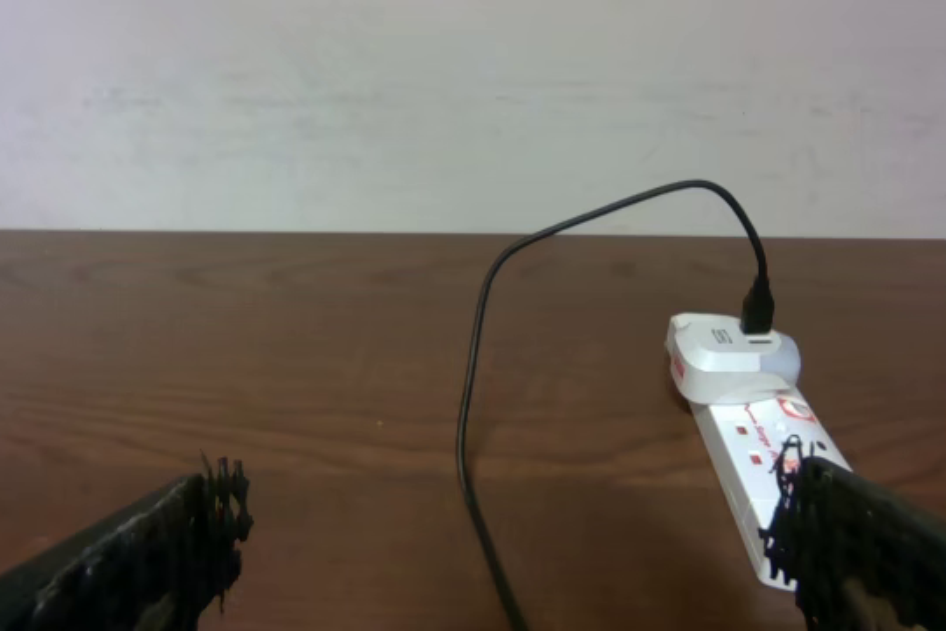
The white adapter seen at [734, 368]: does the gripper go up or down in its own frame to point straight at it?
down
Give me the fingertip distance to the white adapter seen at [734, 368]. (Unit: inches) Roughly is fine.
11 in
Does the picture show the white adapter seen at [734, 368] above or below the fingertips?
above
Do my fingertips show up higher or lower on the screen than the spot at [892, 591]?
higher
